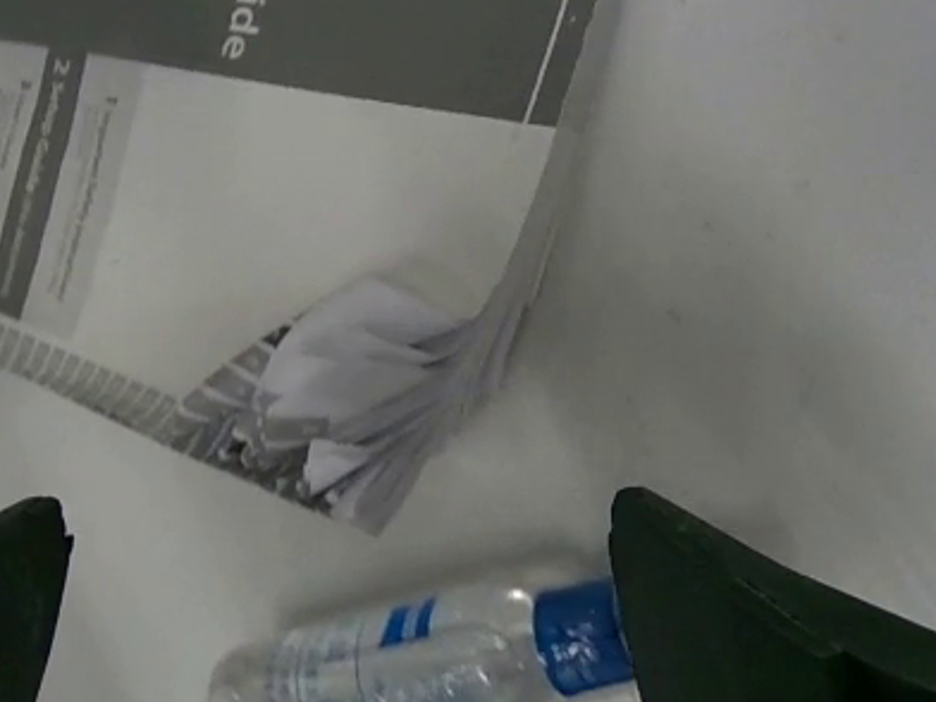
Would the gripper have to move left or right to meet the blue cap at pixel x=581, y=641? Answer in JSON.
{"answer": "right"}
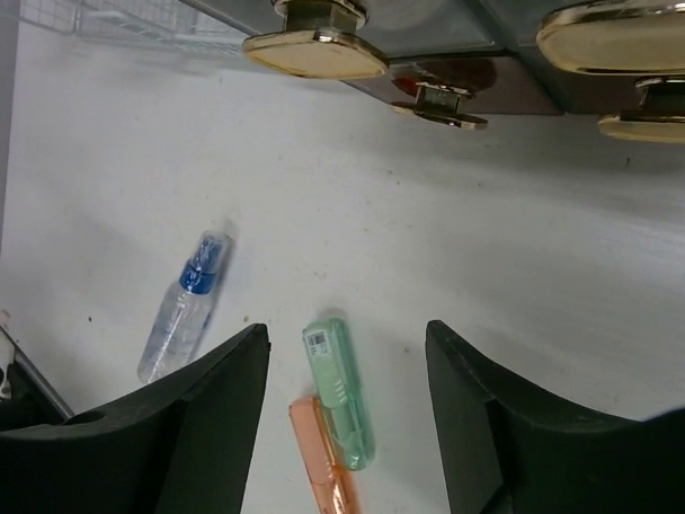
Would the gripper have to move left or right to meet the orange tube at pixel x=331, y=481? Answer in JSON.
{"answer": "left"}
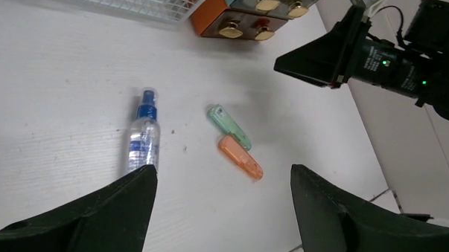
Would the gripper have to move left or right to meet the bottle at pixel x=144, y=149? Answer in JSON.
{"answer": "left"}
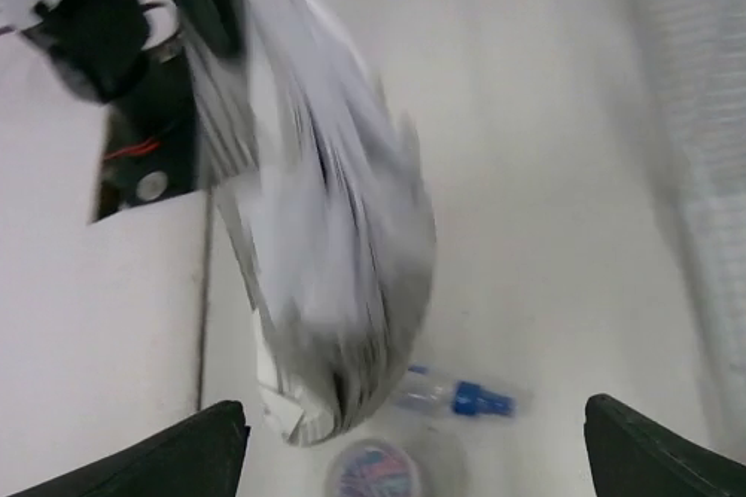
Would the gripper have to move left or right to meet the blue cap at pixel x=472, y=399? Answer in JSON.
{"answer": "right"}
